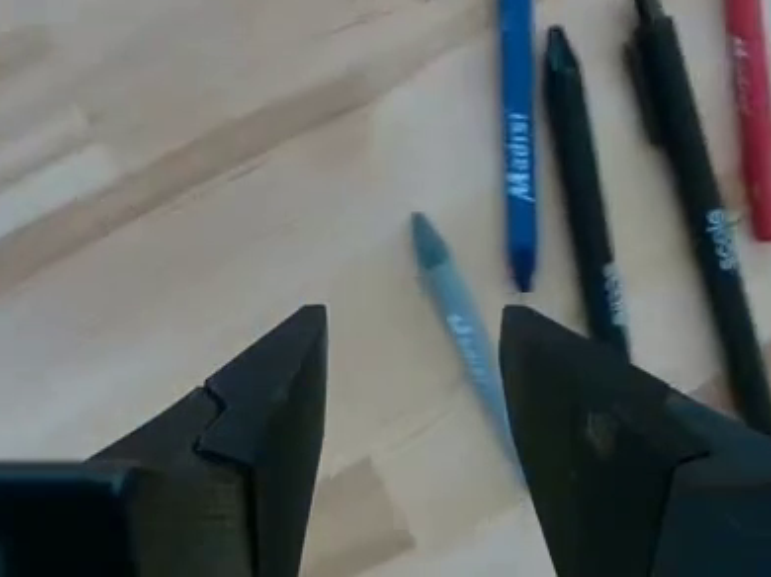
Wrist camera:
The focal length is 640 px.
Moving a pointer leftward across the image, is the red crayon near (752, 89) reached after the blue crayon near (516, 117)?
no
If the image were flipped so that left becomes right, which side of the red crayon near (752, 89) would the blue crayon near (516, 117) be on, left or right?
right
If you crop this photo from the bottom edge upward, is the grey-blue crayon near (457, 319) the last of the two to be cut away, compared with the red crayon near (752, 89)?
no
